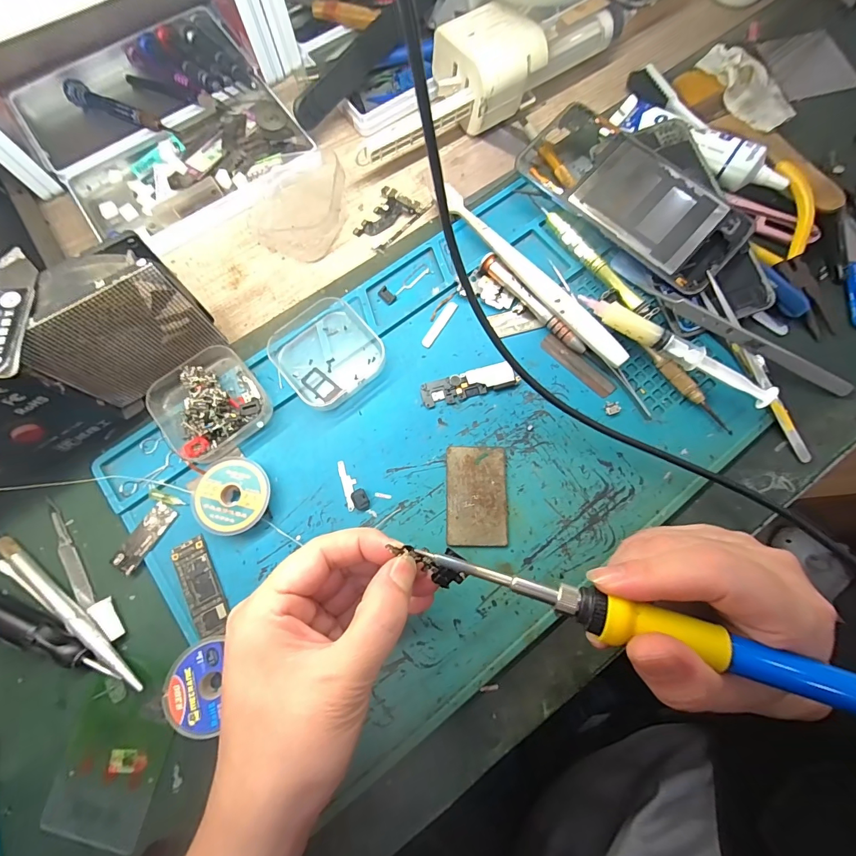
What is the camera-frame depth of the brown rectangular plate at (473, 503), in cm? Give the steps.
Opposite edges: (477, 447), (477, 547)
True size parallel to the image plane ≈ 6.2 cm
Apparent size = 547 - 447 = 100 px
Focal length ≈ 390 px
Depth = focal length × true size / apparent size = 390 × 6.2 / 100 = 24.2 cm
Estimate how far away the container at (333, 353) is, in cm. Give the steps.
Opposite edges: (287, 383), (366, 323)
True size parallel to the image plane ≈ 6.7 cm
Apparent size = √((366 - 287)² + (383 - 323)²) = 99 px
Depth = focal length × true size / apparent size = 390 × 6.7 / 99 = 26.4 cm
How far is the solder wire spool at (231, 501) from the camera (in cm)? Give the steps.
Opposite edges: (192, 497), (270, 497)
True size parallel to the image plane ≈ 4.8 cm
Apparent size = 270 - 192 = 78 px
Depth = focal length × true size / apparent size = 390 × 4.8 / 78 = 24.0 cm
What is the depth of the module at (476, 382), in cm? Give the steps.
Opposite edges: (421, 398), (514, 371)
True size parallel to the image plane ≈ 6.5 cm
Apparent size = √((514 - 421)² + (398 - 371)²) = 97 px
Depth = focal length × true size / apparent size = 390 × 6.5 / 97 = 26.1 cm
